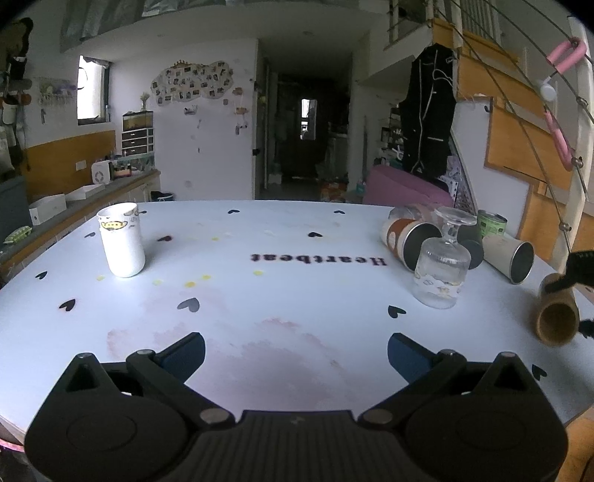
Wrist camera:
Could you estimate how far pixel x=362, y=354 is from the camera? Approximately 10.4 in.
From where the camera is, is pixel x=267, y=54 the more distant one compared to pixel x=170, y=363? yep
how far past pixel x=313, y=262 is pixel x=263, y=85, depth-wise Roughly 94.8 in.
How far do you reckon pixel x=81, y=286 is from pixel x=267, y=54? I get 141.0 in.
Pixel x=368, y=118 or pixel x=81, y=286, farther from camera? pixel x=368, y=118
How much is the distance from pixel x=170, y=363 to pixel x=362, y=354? They're about 8.2 in apart.
